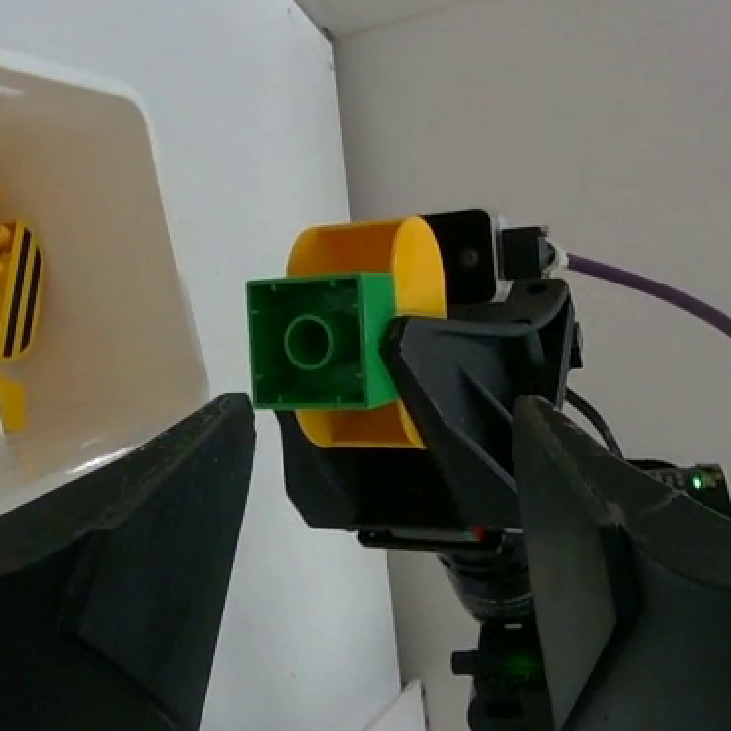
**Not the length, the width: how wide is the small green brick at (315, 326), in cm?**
3.2

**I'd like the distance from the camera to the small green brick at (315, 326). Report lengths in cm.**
18.7

